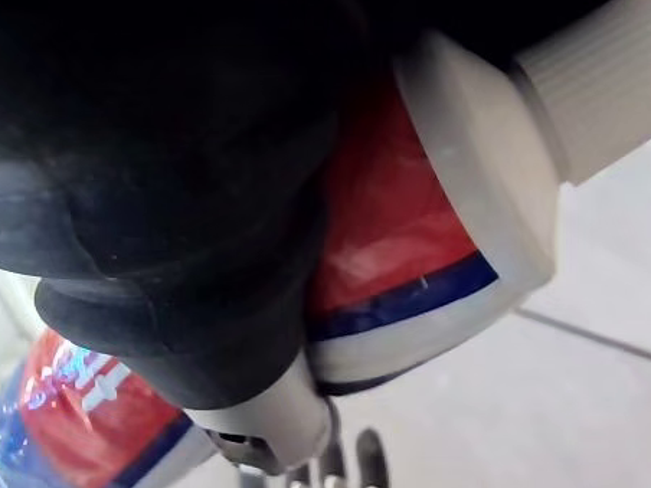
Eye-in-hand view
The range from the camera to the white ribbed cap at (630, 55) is 0.069 m.
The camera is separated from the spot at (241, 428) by 0.085 m.
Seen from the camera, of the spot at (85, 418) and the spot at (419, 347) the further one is the spot at (85, 418).
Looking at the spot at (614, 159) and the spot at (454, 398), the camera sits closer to the spot at (614, 159).
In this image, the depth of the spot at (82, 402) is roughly 0.099 m.
